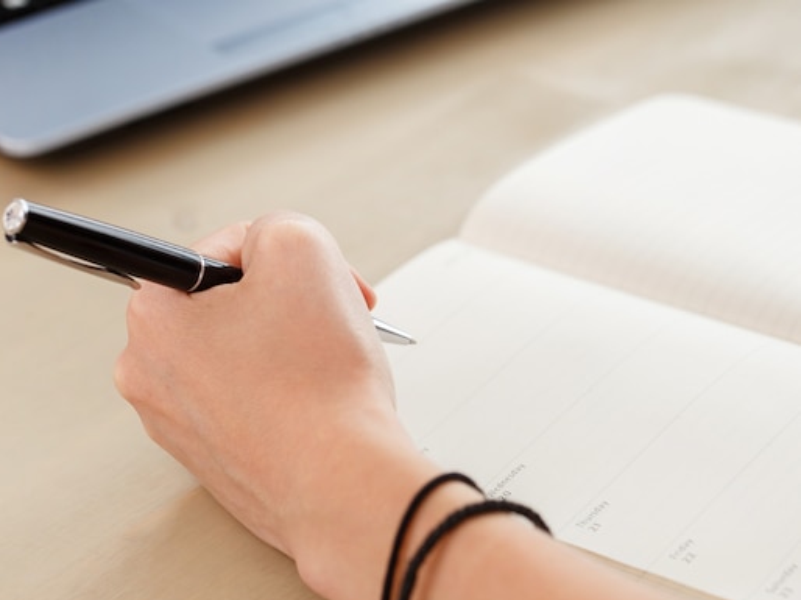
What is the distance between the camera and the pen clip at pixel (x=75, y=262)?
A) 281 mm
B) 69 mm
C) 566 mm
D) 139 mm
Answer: C
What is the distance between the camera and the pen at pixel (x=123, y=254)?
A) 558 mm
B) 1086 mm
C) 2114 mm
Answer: A
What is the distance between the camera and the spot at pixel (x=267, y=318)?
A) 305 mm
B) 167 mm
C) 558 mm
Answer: C
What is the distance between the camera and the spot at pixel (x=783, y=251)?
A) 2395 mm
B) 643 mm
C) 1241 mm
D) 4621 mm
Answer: B
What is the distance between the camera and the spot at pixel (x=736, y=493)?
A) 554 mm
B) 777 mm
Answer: A
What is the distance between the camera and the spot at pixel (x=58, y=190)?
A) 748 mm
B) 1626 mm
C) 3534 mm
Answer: A
